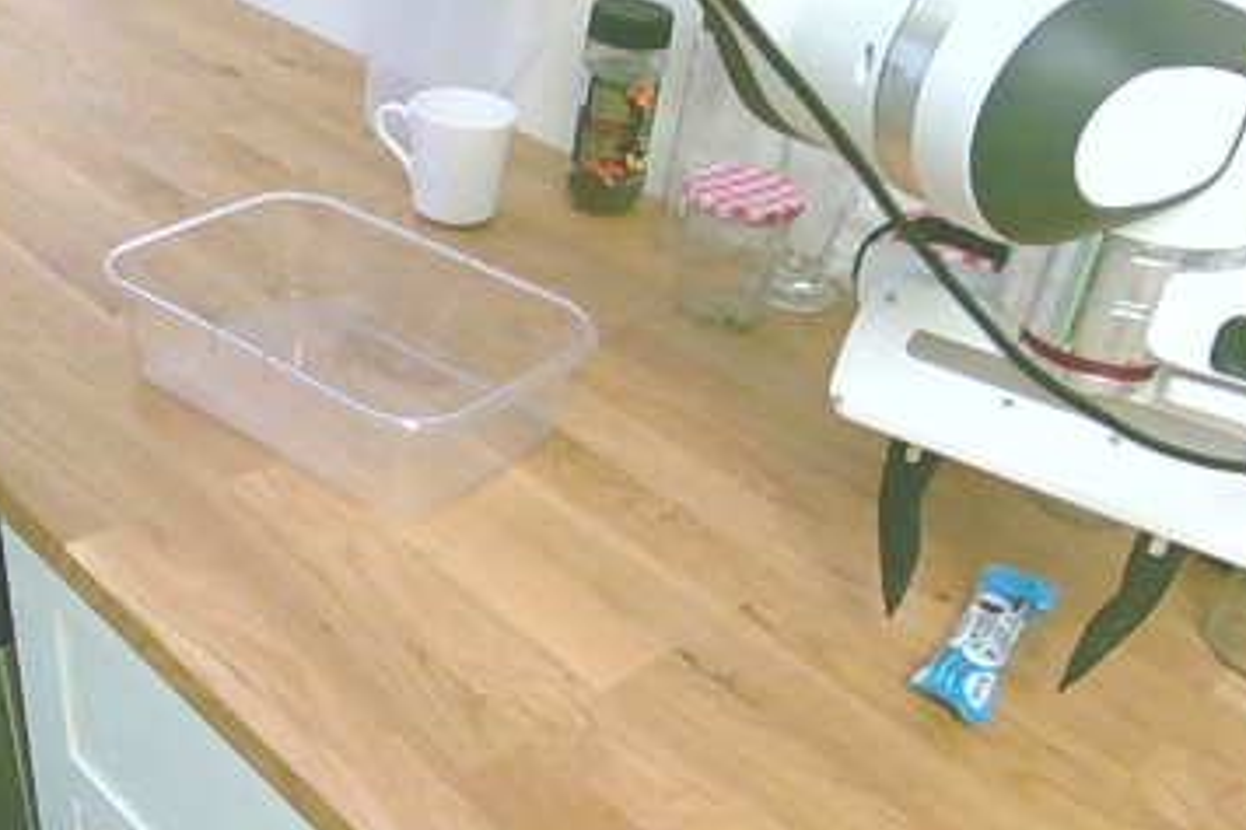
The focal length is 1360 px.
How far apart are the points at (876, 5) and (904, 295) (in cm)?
15.4
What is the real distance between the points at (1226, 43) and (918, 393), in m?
0.203
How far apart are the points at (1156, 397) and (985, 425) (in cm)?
6.9
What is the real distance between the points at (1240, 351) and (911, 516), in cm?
16.4
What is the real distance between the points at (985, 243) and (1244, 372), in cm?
11.3
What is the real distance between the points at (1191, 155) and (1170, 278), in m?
0.072
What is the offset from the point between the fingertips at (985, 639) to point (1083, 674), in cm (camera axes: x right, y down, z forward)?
3.1, 1.4, -3.5
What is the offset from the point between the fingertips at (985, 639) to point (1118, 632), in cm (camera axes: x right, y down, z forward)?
3.7, -0.6, -5.4
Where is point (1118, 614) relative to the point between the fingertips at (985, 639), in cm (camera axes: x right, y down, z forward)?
3.6, -1.4, -5.7
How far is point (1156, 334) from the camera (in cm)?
50.3
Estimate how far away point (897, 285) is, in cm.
57.9
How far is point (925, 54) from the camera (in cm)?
43.2
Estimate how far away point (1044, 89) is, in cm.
40.7
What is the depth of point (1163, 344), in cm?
50.4
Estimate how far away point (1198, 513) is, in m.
0.544
